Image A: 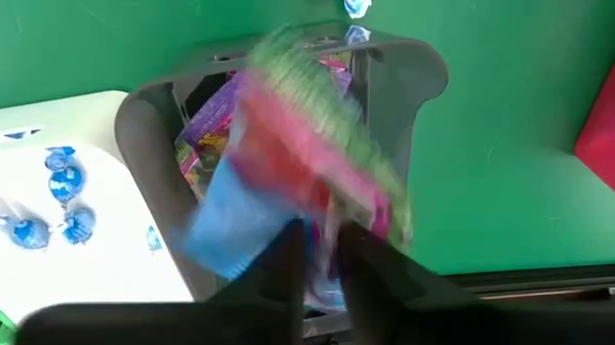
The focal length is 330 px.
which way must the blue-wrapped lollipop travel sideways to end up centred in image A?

right

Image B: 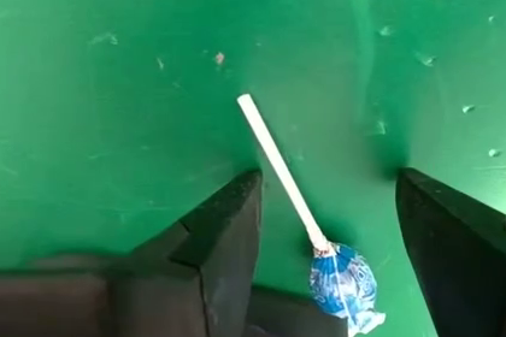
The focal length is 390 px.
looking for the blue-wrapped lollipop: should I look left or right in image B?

right

